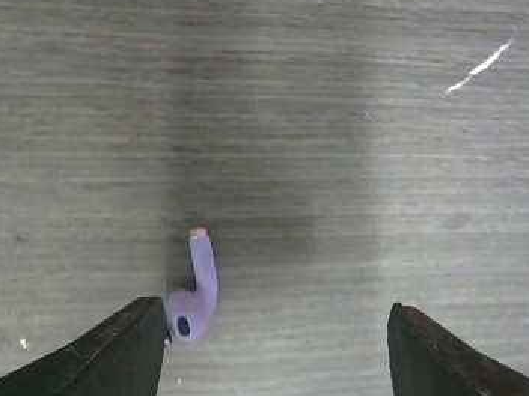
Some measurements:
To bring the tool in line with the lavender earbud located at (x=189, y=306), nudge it left.
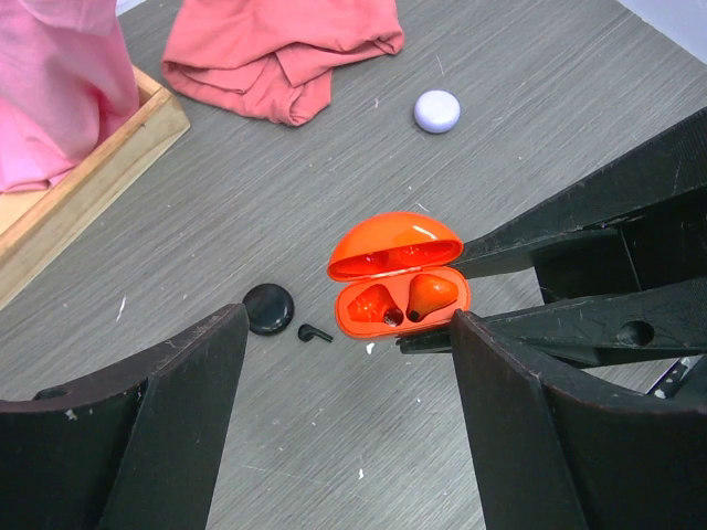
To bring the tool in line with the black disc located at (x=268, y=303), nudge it left.
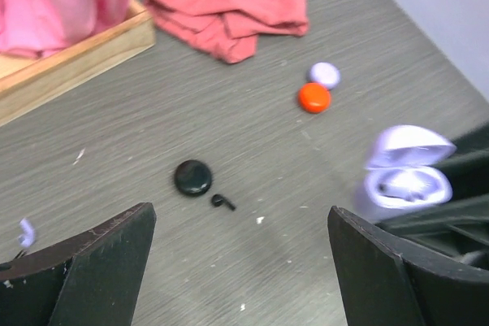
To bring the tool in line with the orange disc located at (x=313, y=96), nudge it right.
